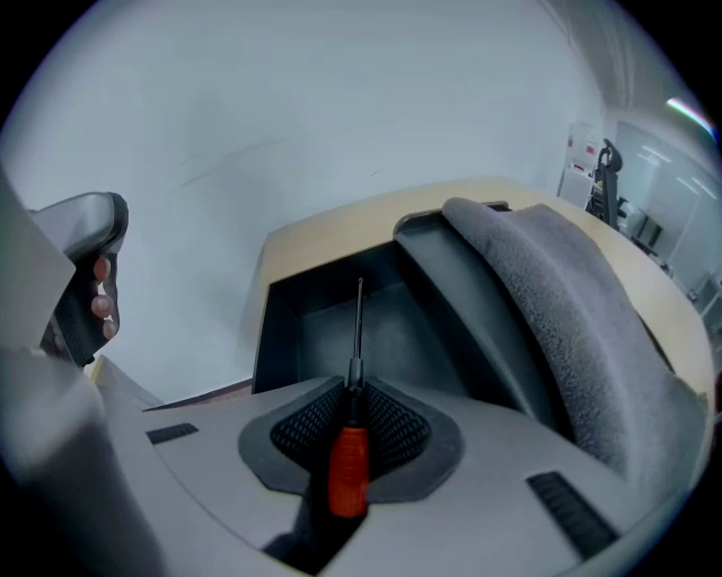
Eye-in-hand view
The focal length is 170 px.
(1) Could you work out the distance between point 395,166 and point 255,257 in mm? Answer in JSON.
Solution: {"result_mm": 489}
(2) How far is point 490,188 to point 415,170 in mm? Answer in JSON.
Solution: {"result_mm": 237}
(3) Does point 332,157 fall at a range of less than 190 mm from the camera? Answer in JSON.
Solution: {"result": false}
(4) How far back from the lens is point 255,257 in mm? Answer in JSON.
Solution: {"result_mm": 447}
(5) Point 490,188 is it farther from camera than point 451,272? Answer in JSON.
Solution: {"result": true}
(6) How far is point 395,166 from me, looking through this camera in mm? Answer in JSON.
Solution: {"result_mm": 432}
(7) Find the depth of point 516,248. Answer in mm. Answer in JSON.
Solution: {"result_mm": 84}
